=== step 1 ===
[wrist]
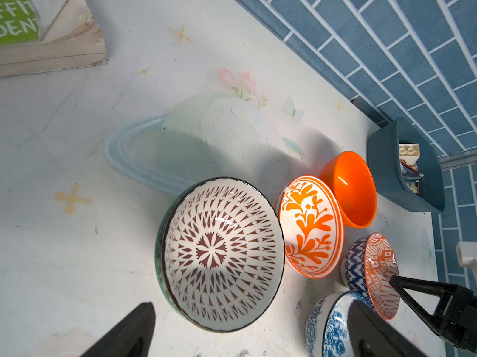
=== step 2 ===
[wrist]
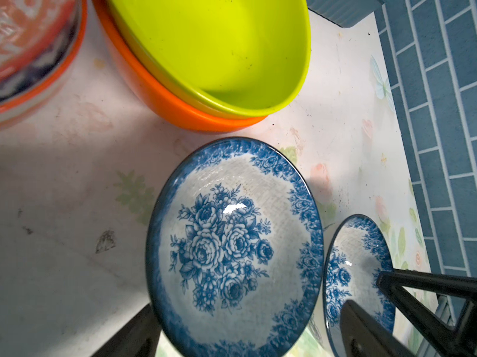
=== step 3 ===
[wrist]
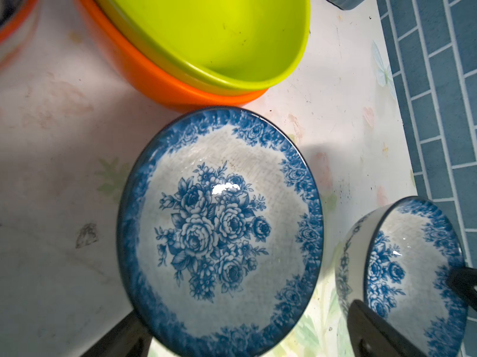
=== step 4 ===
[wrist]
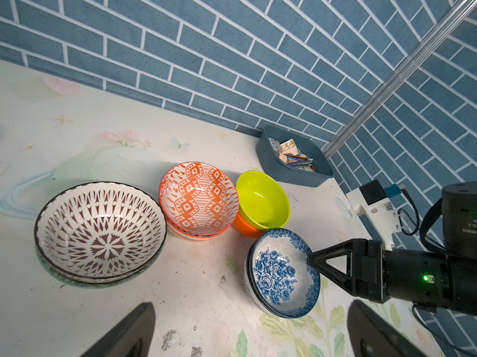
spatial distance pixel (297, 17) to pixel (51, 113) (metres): 0.52
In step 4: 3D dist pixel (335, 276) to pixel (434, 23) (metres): 0.74
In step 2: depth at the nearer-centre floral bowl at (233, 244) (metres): 0.14
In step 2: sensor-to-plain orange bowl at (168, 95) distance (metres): 0.10
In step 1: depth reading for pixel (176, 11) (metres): 0.27
